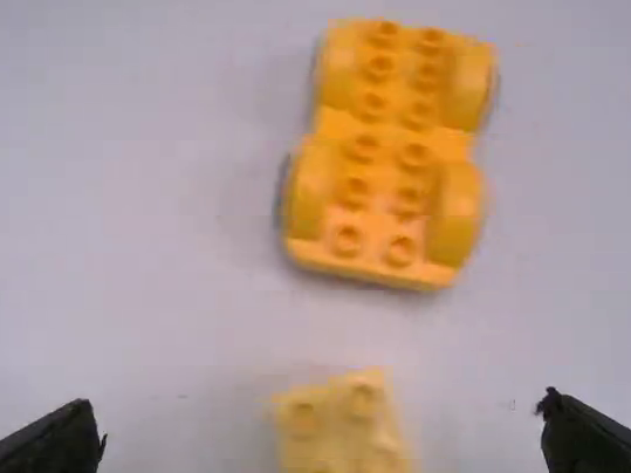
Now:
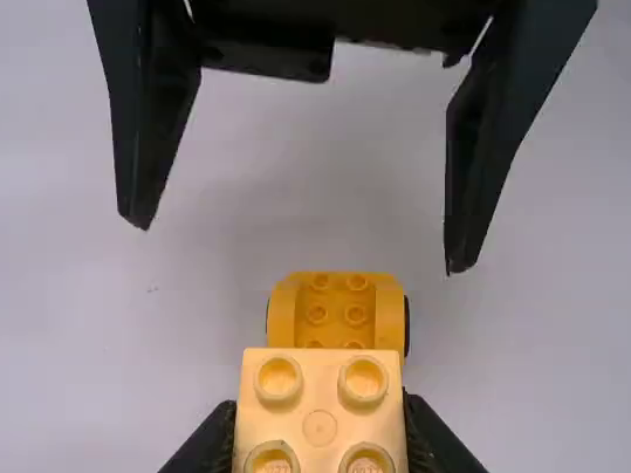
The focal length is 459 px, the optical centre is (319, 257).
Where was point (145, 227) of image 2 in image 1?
moved
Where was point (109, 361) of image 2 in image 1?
[137, 105]
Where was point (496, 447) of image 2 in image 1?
[580, 254]
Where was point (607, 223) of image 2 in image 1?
out of view
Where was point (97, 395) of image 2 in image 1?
[123, 139]
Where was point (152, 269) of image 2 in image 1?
[192, 12]
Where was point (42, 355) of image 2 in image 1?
[56, 88]
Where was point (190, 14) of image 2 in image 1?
out of view
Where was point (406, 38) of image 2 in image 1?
moved
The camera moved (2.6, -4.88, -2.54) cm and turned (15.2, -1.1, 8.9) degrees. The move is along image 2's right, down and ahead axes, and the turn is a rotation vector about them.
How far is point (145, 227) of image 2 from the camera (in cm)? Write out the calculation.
Match in image 1: it moved, so can't triangulate
Depth by eye ~ 13.7 cm
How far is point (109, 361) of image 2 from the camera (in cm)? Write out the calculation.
Match in image 1: (137, 105)
Lens distortion: small
With the camera's turn undone = (137, 105) rotated by (-15.2, 1.1, -8.9) degrees = (143, 259)
Shift in y = 259 - 361 = -102 px
Pixels from centre = 259 - 257 = 2 px
Depth = (focal length * move down - pixels from centre * move ahead) / shift = (459 * (-4.88) - 2 * (-2.54)) / (-102) = (-2239.92 - (-5.08)) / (-102) = -2234.84 / (-102) = 21.9 cm
